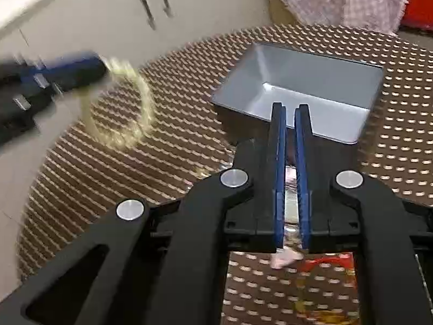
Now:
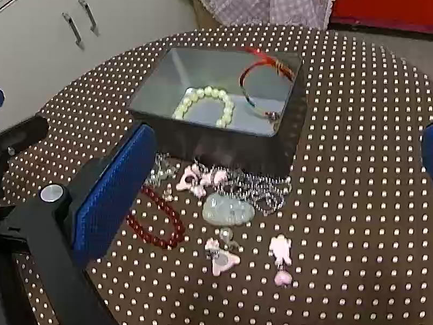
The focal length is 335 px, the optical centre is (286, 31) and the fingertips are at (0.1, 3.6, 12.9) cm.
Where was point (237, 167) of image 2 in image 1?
[314, 170]
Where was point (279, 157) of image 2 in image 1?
[354, 164]
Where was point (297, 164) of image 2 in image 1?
[368, 171]
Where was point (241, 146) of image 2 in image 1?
[320, 151]
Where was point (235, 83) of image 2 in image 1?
[316, 86]
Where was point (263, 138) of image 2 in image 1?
[342, 145]
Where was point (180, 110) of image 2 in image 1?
[258, 106]
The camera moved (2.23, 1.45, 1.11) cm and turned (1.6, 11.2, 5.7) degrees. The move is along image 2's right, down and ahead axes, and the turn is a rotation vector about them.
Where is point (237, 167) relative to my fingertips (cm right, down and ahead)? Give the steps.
Same point in image 1: (314, 170)
Lens distortion: too large to triangulate
Depth by eye ≈ 27.4 cm
Right of the camera ≈ -4.3 cm
Down from the camera ≈ 11.9 cm
Offset = (right, down, depth) - fingertips = (-4.3, 11.9, 27.4) - (0.1, 3.6, 12.9) = (-4.4, 8.3, 14.5) cm
Between the fingers? no
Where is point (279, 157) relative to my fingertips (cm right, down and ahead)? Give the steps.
Same point in image 1: (354, 164)
Lens distortion: too large to triangulate
Depth by eye ≈ 25.4 cm
Right of the camera ≈ -0.6 cm
Down from the camera ≈ 10.1 cm
Offset = (right, down, depth) - fingertips = (-0.6, 10.1, 25.4) - (0.1, 3.6, 12.9) = (-0.7, 6.5, 12.5) cm
Between the fingers? no
